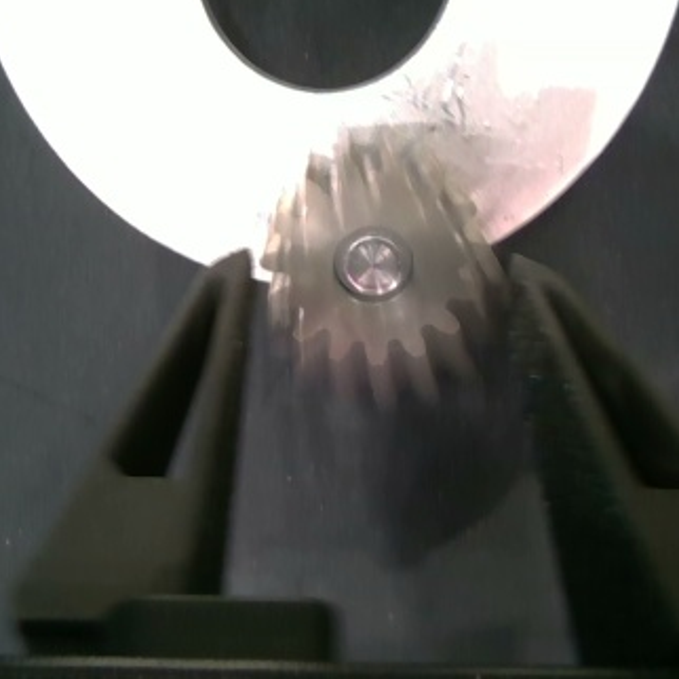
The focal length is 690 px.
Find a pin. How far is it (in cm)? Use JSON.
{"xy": [372, 264], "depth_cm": 11.2}
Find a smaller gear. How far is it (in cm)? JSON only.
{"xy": [382, 351], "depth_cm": 11.5}
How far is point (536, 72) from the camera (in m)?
0.14
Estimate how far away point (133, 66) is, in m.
0.14
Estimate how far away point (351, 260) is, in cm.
11.3
